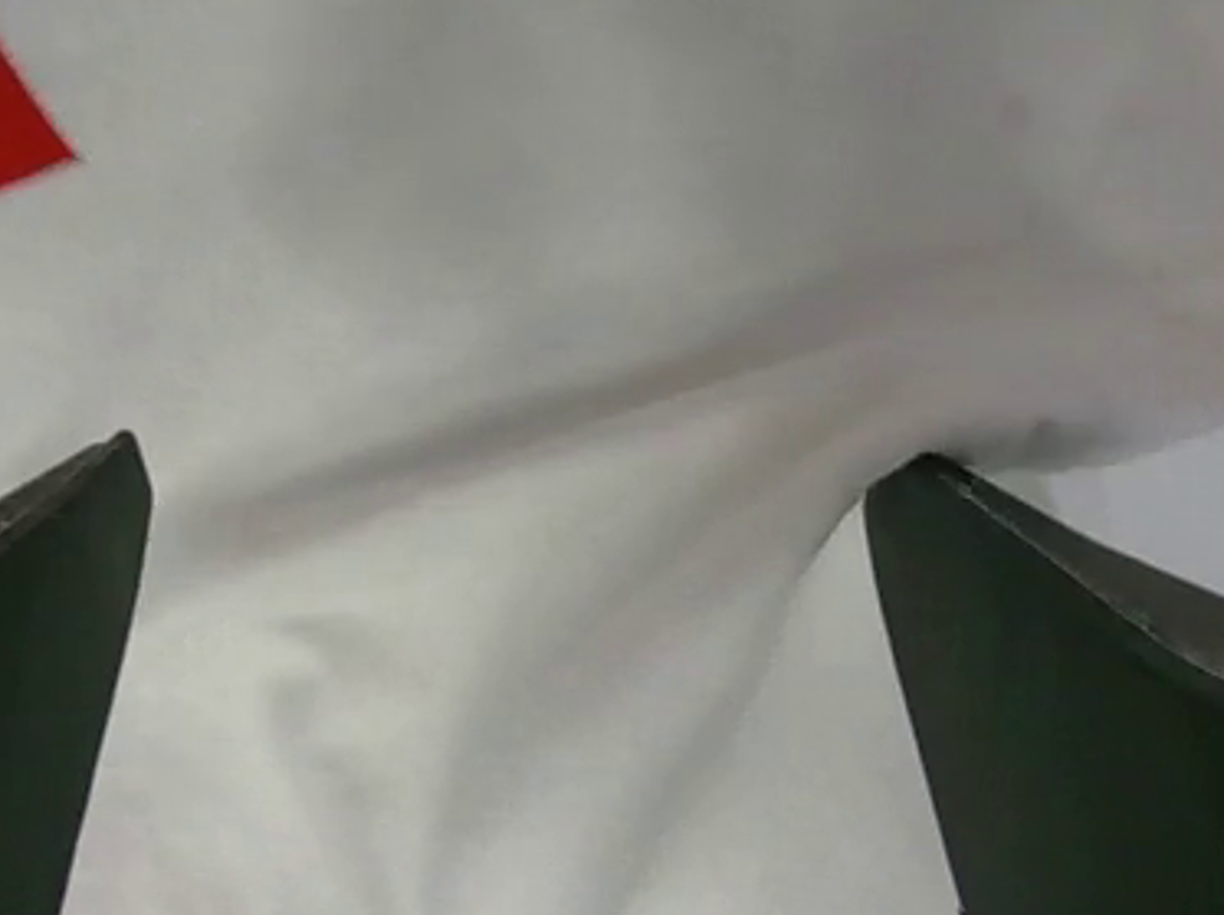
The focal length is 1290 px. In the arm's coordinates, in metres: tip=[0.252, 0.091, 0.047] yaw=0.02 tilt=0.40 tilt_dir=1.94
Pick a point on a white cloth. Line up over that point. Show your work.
White cloth: at (661, 8)
Going straight down, the gripper lands at: (543, 317)
Offset right in the image ≈ 0.015 m
Offset up in the image ≈ 0.046 m
Image right, in the arm's axes = (cos(yaw), sin(yaw)) = (cos(0.02), sin(0.02)) = (1.000, 0.020)
Image up, in the arm's axes = (-sin(yaw), cos(yaw)) = (-0.020, 1.000)
Move = offset right * image right + offset up * image up = 0.015 * (1.000, 0.020) + 0.046 * (-0.020, 1.000) = (0.014, 0.046) m
Target = tip + move = (0.252, 0.091) + (0.014, 0.046) = (0.266, 0.137) m
Distance to move = sqrt(0.014^2 + 0.046^2) = 0.048 m
Already lined up (within 0.02 m)? 0.048 >= 0.02, so no
